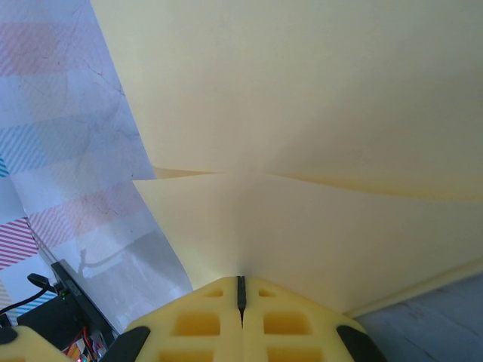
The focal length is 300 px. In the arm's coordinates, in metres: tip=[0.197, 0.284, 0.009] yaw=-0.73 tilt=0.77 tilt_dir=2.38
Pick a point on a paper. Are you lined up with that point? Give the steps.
Paper: at (344, 248)
Spot straight below the gripper: (248, 289)
Offset right in the image: about 0.029 m
Offset up in the image: about 0.031 m
Image right, in the arm's axes = (cos(yaw), sin(yaw)) = (cos(-0.73), sin(-0.73)) = (0.745, -0.667)
Image up, in the arm's axes = (-sin(yaw), cos(yaw)) = (0.667, 0.745)
Move = offset right * image right + offset up * image up = 0.029 * (0.745, -0.667) + 0.031 * (0.667, 0.745) = (0.042, 0.004) m
Goal = tip + move = (0.197, 0.284) + (0.042, 0.004) = (0.239, 0.288) m
Distance to move = sqrt(0.042^2 + 0.004^2) = 0.042 m
Lined up (within 0.02 m)? 0.042 >= 0.02, so no
